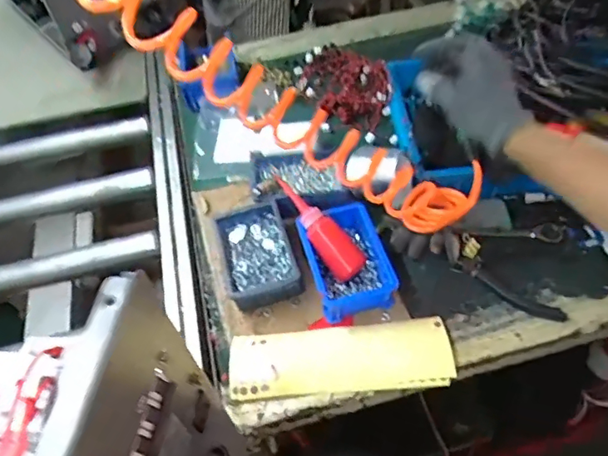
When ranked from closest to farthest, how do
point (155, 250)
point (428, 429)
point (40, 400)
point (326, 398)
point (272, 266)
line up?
1. point (40, 400)
2. point (326, 398)
3. point (272, 266)
4. point (155, 250)
5. point (428, 429)

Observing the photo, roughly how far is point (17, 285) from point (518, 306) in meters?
0.745

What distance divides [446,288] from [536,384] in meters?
0.386

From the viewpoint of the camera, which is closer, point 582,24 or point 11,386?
point 11,386

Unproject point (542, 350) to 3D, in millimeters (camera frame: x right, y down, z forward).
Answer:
(306, 158, 651)

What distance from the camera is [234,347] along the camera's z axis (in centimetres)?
65.6

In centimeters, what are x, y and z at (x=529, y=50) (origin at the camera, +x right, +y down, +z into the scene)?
(36.5, -28.7, 82.1)

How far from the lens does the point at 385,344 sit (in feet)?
2.088

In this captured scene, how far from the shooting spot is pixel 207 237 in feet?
2.500

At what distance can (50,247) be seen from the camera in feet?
3.871

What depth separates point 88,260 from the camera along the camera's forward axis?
81.0 cm

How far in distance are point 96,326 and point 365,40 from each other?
0.932 m

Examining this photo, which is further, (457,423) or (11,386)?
(457,423)

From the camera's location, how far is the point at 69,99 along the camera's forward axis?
1123 millimetres

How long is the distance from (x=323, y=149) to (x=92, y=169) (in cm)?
68.6

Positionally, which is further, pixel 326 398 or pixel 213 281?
pixel 213 281

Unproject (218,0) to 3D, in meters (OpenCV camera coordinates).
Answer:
(-0.210, -0.560, 1.274)

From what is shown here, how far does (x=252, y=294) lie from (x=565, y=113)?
0.510 meters

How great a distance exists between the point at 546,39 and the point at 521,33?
4.5 centimetres

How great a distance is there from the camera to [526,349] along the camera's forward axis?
64.0 cm

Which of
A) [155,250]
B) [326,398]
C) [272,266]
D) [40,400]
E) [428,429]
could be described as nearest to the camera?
[40,400]

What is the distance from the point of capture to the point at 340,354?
2.076 feet

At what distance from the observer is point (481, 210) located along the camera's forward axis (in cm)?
73.4
